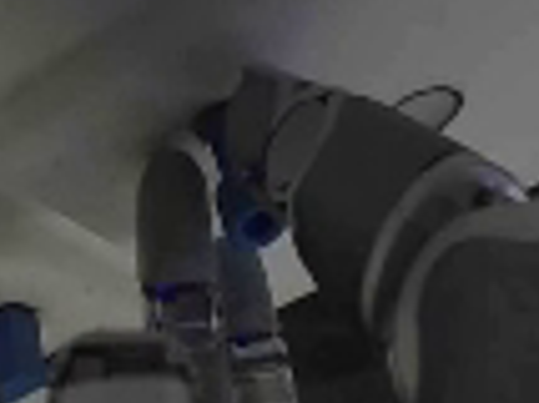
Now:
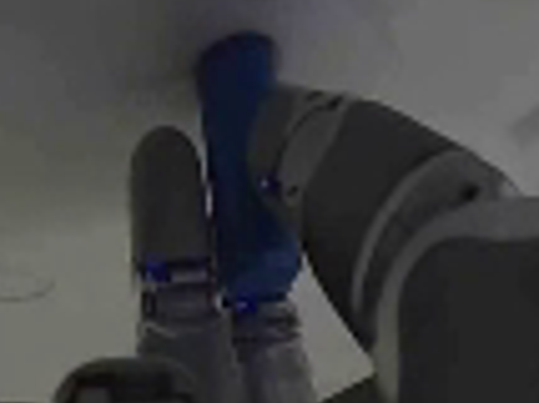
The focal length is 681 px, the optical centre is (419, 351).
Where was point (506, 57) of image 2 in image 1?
out of view
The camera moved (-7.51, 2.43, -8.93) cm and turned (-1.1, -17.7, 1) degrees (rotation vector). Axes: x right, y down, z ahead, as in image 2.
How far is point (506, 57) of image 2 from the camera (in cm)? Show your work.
Match in image 1: out of view, so can't triangulate
Estimated depth ~ 18.3 cm
